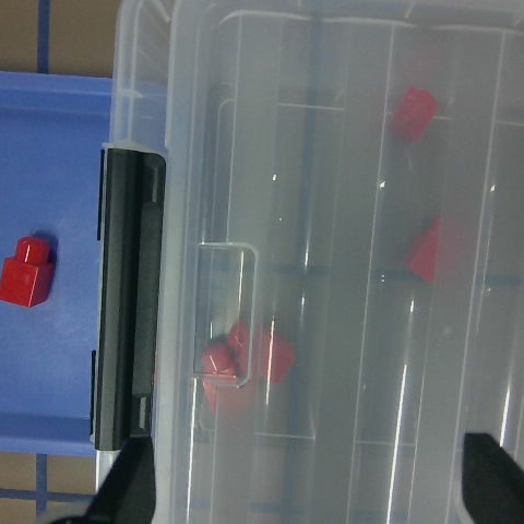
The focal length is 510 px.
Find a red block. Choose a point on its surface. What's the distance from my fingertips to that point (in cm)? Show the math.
Where the fingertips would meet: at (305, 445), depth ≈ 16.0 cm
Red block: at (26, 273), depth ≈ 43.6 cm
Forward = object depth - fingertip depth = 43.6 - 16.0 = 27.6 cm
Right of the fingertips ≈ -21.8 cm
Down from the fingertips ≈ -4.9 cm
Distance = √(forward² + right² + down²) = √(27.6² + (-21.8)² + (-4.9)²) = 35.5 cm
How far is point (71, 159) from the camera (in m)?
0.452
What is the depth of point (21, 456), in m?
0.488
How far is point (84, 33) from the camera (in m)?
0.439
